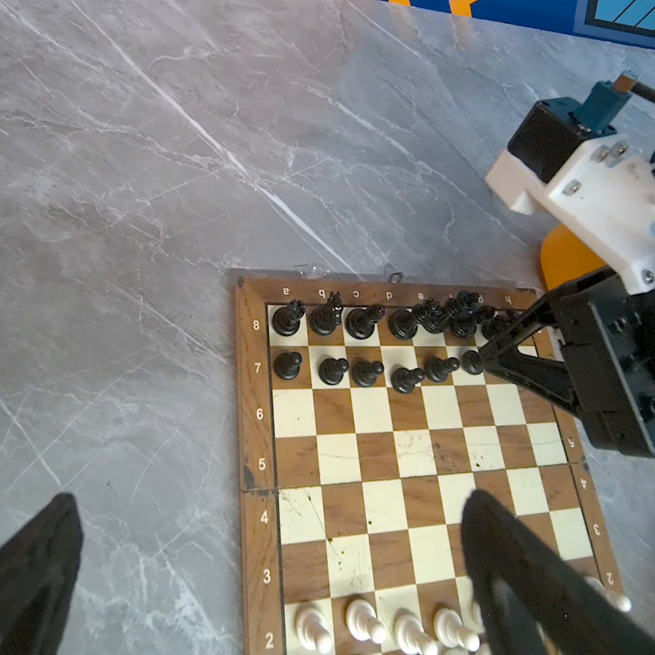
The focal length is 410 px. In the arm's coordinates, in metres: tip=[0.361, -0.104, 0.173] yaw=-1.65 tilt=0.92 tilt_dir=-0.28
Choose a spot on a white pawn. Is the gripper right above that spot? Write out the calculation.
White pawn: pixel (369, 630)
Where the gripper would land: (200, 499)
Gap right in the picture: about 0.082 m
Gap up in the picture: about -0.054 m
Picture right, in the arm's axes = (cos(yaw), sin(yaw)) = (cos(-1.65), sin(-1.65)) = (-0.079, -0.997)
Picture up, in the arm's axes = (-sin(yaw), cos(yaw)) = (0.997, -0.079)
Move = gap right * picture right + gap up * picture up = 0.082 * (-0.079, -0.997) + (-0.054) * (0.997, -0.079) = (-0.060, -0.077) m
Goal = tip + move = (0.361, -0.104) + (-0.060, -0.077) = (0.301, -0.181) m
Length of the move = sqrt((-0.060)^2 + (-0.077)^2) = 0.098 m
Lined up (within 0.02 m)? 0.098 >= 0.02, so no
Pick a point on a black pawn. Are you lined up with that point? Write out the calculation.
Black pawn: pixel (364, 372)
Where the gripper would land: (200, 499)
Gap right in the picture: about 0.093 m
Gap up in the picture: about 0.065 m
Picture right, in the arm's axes = (cos(yaw), sin(yaw)) = (cos(-1.65), sin(-1.65)) = (-0.079, -0.997)
Picture up, in the arm's axes = (-sin(yaw), cos(yaw)) = (0.997, -0.079)
Move = gap right * picture right + gap up * picture up = 0.093 * (-0.079, -0.997) + 0.065 * (0.997, -0.079) = (0.057, -0.098) m
Goal = tip + move = (0.361, -0.104) + (0.057, -0.098) = (0.418, -0.202) m
Length of the move = sqrt(0.057^2 + (-0.098)^2) = 0.113 m
Lined up (within 0.02 m)? 0.113 >= 0.02, so no
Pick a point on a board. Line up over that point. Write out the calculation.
Board: pixel (364, 465)
Where the gripper would land: (200, 499)
Gap right in the picture: about 0.094 m
Gap up in the picture: about 0.015 m
Picture right, in the arm's axes = (cos(yaw), sin(yaw)) = (cos(-1.65), sin(-1.65)) = (-0.079, -0.997)
Picture up, in the arm's axes = (-sin(yaw), cos(yaw)) = (0.997, -0.079)
Move = gap right * picture right + gap up * picture up = 0.094 * (-0.079, -0.997) + 0.015 * (0.997, -0.079) = (0.008, -0.095) m
Goal = tip + move = (0.361, -0.104) + (0.008, -0.095) = (0.369, -0.199) m
Length of the move = sqrt(0.008^2 + (-0.095)^2) = 0.095 m
Lined up to begin with (within 0.02 m)? 0.095 >= 0.02, so no
